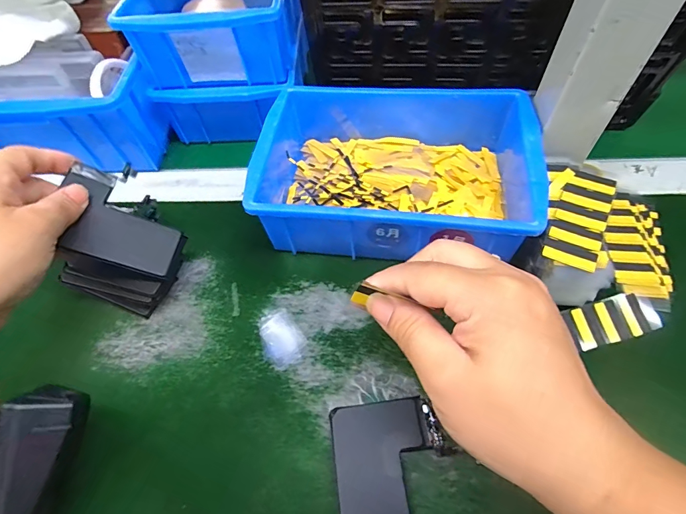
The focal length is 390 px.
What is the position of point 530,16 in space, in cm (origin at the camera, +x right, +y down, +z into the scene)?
(13.7, -17.5, 28.2)

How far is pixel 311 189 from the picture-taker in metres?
0.316

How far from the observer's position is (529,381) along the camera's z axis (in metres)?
0.133

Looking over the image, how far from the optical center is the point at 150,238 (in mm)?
269

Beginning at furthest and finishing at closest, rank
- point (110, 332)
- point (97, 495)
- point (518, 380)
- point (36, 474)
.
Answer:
point (110, 332) → point (97, 495) → point (36, 474) → point (518, 380)

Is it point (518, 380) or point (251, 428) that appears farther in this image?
point (251, 428)

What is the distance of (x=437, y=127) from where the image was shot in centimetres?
33.7

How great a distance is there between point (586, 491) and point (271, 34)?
0.334m

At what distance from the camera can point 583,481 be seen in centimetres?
13.0

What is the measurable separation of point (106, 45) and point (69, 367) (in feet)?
1.029

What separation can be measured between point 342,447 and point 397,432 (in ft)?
0.108

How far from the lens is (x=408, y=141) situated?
0.343 metres

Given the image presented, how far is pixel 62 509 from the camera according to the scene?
0.732 ft

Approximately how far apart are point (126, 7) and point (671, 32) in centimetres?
41.8

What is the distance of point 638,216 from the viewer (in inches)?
12.00

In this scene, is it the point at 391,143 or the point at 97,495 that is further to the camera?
the point at 391,143

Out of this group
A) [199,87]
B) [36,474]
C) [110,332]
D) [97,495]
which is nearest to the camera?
[36,474]

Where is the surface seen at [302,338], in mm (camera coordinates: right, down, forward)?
(-28, 57, 270)

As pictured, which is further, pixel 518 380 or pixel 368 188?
pixel 368 188

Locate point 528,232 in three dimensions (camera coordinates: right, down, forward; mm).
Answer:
(112, -15, 234)

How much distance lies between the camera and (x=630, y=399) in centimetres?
23.6

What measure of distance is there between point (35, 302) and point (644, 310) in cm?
42.7
